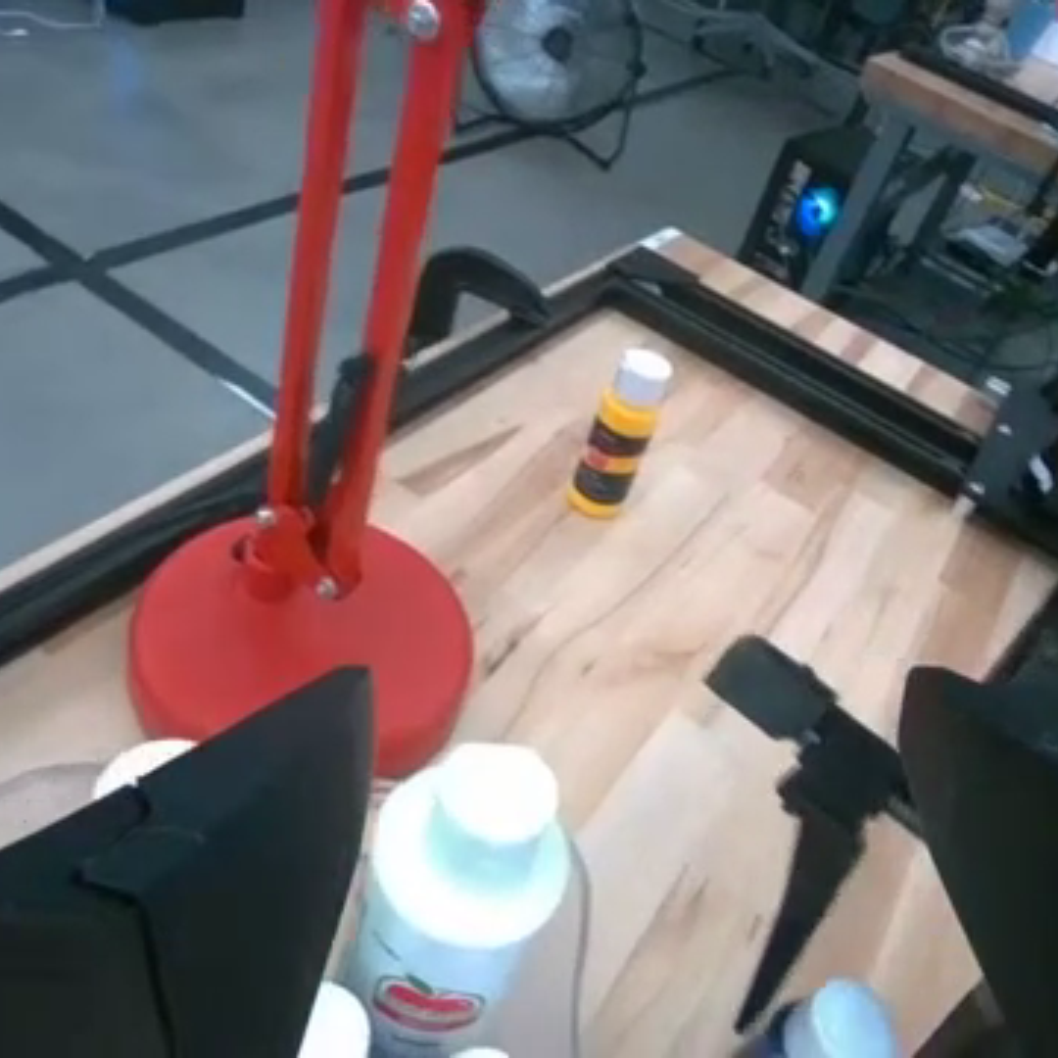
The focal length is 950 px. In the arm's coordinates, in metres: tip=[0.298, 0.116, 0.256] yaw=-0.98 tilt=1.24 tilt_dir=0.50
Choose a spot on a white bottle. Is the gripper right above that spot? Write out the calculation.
White bottle: pixel (471, 862)
Where the gripper would land: below the picture
Error right in the picture ≈ -0.005 m
Error up in the picture ≈ 0.047 m
Picture right, in the arm's axes = (cos(yaw), sin(yaw)) = (cos(-0.98), sin(-0.98)) = (0.557, -0.830)
Picture up, in the arm's axes = (-sin(yaw), cos(yaw)) = (0.830, 0.557)
Move = error right × picture right + error up × picture up = -0.005 × (0.557, -0.830) + 0.047 × (0.830, 0.557) = (0.036, 0.030) m
Goal = tip + move = (0.298, 0.116) + (0.036, 0.030) = (0.334, 0.146) m
Distance to move = √(0.036² + 0.030²) = 0.047 m
Lined up (within 0.02 m)? 0.047 ≥ 0.02, so no
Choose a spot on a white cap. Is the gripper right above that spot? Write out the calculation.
White cap: pixel (642, 380)
Where the gripper would land: below the picture
Error right in the picture ≈ 0.069 m
Error up in the picture ≈ 0.373 m
Picture right, in the arm's axes = (cos(yaw), sin(yaw)) = (cos(-0.98), sin(-0.98)) = (0.557, -0.830)
Picture up, in the arm's axes = (-sin(yaw), cos(yaw)) = (0.830, 0.557)
Move = error right × picture right + error up × picture up = 0.069 × (0.557, -0.830) + 0.373 × (0.830, 0.557) = (0.348, 0.150) m
Goal = tip + move = (0.298, 0.116) + (0.348, 0.150) = (0.646, 0.266) m
Distance to move = √(0.348² + 0.150²) = 0.379 m
Lined up (within 0.02 m)? 0.379 ≥ 0.02, so no
